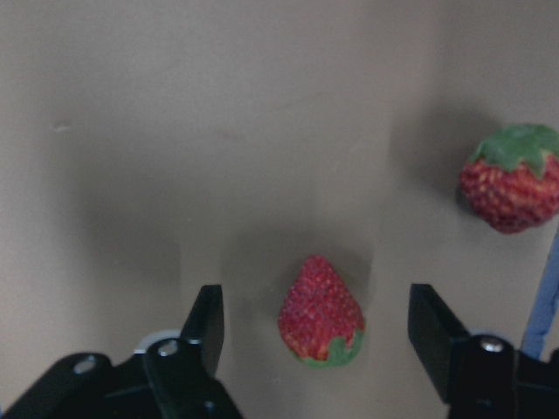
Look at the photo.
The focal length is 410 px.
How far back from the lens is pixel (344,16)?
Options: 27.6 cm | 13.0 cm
13.0 cm
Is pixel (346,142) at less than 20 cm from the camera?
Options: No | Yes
Yes
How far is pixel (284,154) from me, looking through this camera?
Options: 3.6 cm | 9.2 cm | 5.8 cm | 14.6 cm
14.6 cm
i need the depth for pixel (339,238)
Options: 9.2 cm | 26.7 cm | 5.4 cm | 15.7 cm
15.7 cm
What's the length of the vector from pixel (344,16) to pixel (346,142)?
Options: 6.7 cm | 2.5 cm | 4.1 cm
4.1 cm
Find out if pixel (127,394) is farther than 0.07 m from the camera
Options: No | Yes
Yes
